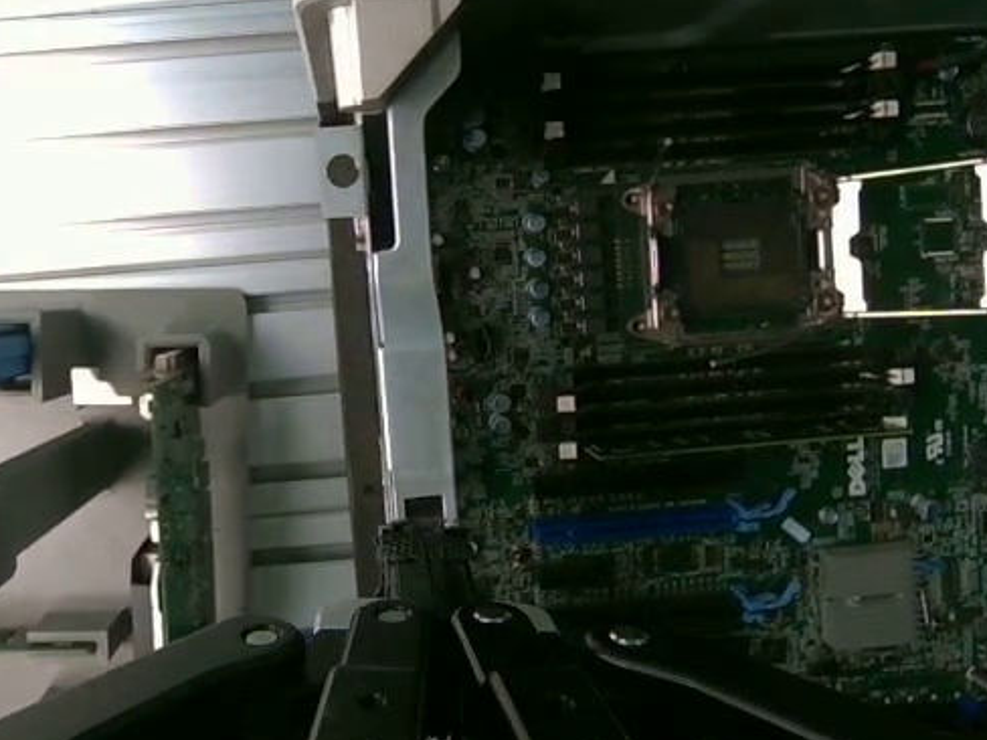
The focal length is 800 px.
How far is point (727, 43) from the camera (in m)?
0.342
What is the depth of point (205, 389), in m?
0.329
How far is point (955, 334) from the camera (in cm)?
35.6
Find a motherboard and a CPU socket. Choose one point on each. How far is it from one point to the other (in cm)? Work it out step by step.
Motherboard: pixel (735, 304), depth ≈ 35.1 cm
CPU socket: pixel (739, 239), depth ≈ 34.9 cm
Offset in the image plane ≈ 2.9 cm
Depth offset = 35.1 - 34.9 = 0.2 cm
Total distance = sqrt(offset in the image plane^2 + depth offset^2) = sqrt(2.9^2 + 0.2^2) = 2.9 cm
